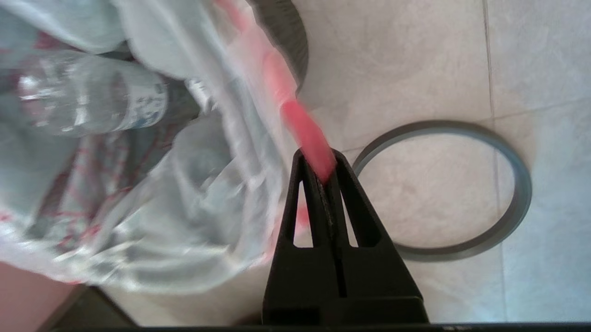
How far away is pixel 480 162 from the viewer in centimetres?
39.6

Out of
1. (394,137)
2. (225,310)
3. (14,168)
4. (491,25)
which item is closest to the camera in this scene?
(14,168)

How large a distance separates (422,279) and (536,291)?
0.19m

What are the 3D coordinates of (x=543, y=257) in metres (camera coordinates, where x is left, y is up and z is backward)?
(-0.395, -0.144, -0.464)

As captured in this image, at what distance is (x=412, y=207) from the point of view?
45.3 cm

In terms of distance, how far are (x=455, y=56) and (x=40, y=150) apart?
405 mm

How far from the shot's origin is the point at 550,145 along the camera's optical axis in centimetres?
36.6

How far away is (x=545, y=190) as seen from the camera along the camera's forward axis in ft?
1.31

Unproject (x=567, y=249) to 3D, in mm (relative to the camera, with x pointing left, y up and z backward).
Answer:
(-417, -126, -446)

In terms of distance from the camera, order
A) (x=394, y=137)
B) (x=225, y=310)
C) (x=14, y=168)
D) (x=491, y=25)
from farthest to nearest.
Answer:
(x=225, y=310)
(x=394, y=137)
(x=491, y=25)
(x=14, y=168)

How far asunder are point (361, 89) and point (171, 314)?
813 millimetres

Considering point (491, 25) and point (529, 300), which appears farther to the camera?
point (529, 300)

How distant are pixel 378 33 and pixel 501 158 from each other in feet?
0.76

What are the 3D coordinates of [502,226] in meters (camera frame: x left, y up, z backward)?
(-0.312, -0.090, -0.442)

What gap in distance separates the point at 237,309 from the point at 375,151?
21.88 inches

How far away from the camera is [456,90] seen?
1.148 ft

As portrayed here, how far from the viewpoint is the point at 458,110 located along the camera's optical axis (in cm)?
36.3

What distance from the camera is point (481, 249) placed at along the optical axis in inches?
18.53

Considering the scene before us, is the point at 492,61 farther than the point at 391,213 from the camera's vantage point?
No

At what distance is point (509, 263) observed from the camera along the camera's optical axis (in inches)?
19.16

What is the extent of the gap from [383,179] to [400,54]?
0.18m

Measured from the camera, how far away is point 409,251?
505mm

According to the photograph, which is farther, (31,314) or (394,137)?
(31,314)
